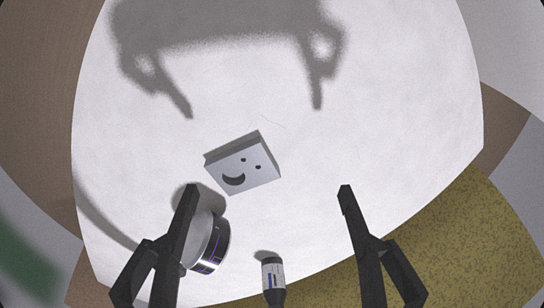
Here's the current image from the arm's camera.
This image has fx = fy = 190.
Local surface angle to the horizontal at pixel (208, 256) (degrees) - 42 deg
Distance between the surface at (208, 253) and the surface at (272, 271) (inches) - 8 inches
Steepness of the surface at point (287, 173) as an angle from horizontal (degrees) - 0 deg
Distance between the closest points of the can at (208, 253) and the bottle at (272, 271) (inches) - 6 inches
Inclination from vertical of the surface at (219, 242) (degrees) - 21 deg
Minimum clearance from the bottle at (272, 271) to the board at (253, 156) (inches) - 8 inches
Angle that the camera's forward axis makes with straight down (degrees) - 36 deg
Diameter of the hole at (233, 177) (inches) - 1 inch
